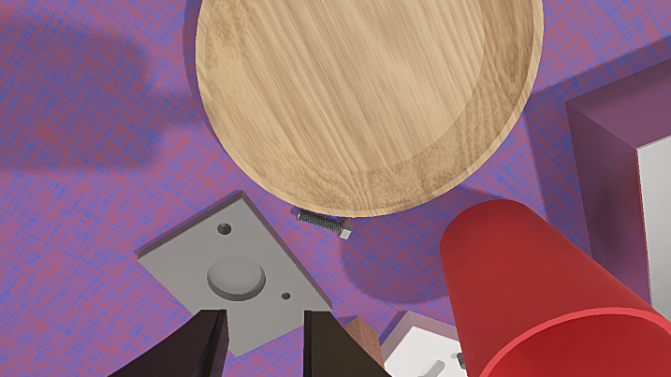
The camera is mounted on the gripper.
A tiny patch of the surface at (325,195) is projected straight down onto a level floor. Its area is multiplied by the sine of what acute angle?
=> 51 deg
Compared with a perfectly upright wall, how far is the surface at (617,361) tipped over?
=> 7 deg
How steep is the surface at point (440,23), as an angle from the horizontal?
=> 0 deg
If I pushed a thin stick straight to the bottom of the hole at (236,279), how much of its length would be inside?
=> 6 millimetres
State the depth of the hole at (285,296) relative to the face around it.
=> 5 millimetres
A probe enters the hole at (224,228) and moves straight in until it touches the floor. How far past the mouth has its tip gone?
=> 7 millimetres
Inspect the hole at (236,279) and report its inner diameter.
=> 32 millimetres
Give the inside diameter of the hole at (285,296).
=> 5 millimetres
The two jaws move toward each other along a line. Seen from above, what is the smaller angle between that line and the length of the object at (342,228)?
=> 21 deg
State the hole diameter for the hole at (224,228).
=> 7 millimetres
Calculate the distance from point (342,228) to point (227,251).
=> 61 millimetres
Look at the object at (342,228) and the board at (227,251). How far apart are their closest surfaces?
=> 15 millimetres
